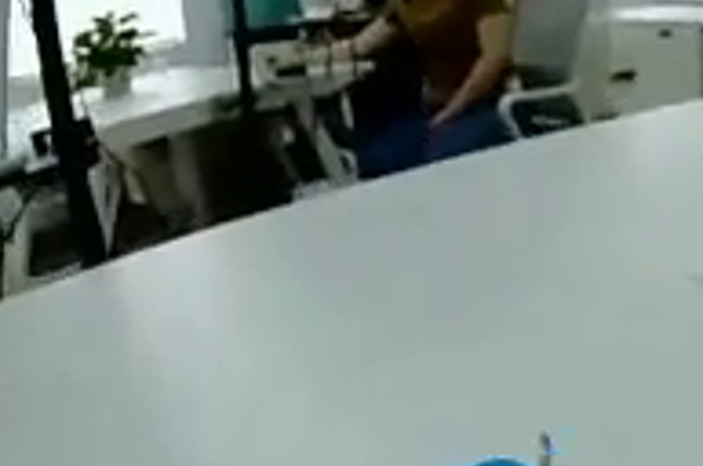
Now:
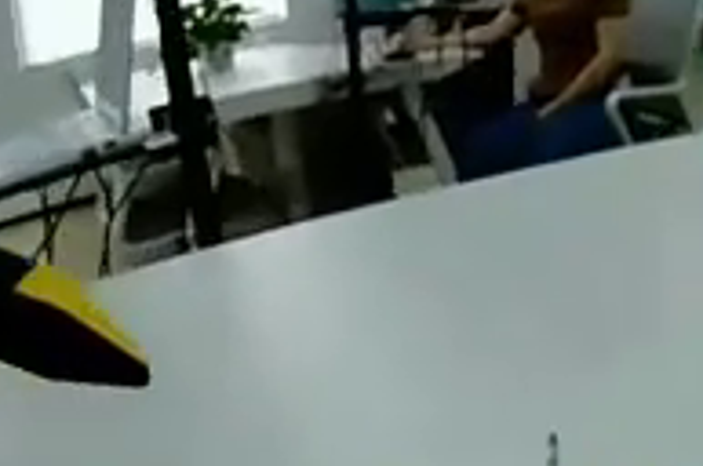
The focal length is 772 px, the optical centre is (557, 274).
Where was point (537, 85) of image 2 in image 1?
[430, 95]
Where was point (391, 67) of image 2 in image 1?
[283, 83]
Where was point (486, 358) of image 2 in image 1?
[348, 357]
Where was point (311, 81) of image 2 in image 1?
[204, 102]
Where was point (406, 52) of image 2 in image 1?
[296, 67]
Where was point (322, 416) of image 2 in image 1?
[185, 424]
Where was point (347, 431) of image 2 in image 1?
[208, 437]
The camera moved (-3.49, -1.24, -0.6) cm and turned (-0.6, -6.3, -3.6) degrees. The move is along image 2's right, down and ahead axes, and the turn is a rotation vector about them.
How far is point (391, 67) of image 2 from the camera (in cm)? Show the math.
In image 1: (283, 83)
Lens distortion: too large to triangulate
Estimated depth ≈ 211.2 cm
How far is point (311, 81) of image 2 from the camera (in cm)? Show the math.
In image 1: (204, 102)
Lens distortion: too large to triangulate
Estimated depth ≈ 198.2 cm
